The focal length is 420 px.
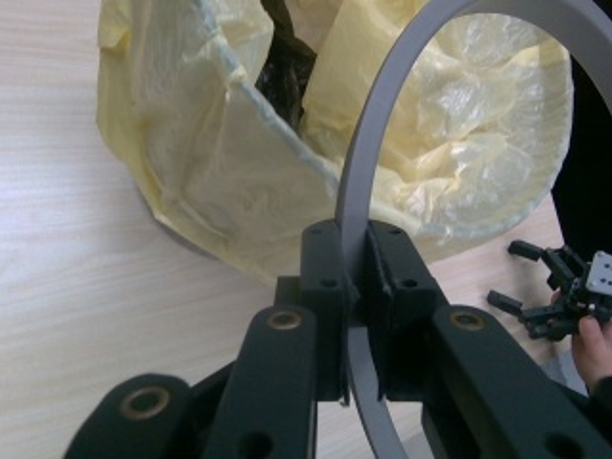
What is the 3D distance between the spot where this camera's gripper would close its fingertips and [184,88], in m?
0.080

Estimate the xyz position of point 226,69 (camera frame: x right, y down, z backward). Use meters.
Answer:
(-0.023, -0.047, -0.121)

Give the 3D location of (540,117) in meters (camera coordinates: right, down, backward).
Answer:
(0.123, -0.059, -0.215)

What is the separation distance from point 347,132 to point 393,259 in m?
0.159

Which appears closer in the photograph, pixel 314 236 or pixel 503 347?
pixel 503 347

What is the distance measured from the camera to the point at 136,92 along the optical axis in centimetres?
18.1

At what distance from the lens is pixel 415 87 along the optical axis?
0.187m

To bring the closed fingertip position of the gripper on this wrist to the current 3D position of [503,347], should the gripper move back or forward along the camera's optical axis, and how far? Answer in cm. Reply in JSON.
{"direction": "back", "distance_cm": 4.9}

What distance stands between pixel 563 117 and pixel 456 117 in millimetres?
68

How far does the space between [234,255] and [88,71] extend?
218mm

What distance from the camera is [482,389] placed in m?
0.055

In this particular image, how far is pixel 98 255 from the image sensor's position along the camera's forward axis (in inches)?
12.69

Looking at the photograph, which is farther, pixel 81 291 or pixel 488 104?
pixel 81 291

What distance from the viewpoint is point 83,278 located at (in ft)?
1.032

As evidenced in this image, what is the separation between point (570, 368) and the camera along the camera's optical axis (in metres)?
0.580

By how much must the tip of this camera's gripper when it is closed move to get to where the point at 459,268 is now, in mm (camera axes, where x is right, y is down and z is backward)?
(183, 42, -406)

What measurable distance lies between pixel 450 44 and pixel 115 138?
0.575ft

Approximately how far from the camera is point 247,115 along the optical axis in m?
0.129

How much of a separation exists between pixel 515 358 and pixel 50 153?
1.149 ft

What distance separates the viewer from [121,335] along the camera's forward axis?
0.321m

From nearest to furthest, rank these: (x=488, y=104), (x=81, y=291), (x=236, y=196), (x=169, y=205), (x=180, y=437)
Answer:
(x=180, y=437)
(x=236, y=196)
(x=488, y=104)
(x=169, y=205)
(x=81, y=291)

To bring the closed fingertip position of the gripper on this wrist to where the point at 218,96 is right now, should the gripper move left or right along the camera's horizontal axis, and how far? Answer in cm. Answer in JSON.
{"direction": "left", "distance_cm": 3.9}

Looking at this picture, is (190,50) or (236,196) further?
(236,196)

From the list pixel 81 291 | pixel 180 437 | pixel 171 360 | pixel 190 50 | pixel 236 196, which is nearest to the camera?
pixel 180 437

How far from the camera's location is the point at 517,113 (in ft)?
0.703

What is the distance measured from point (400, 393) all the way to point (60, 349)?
0.297 meters

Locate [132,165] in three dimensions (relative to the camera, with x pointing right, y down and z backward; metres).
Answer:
(-0.091, -0.034, -0.219)
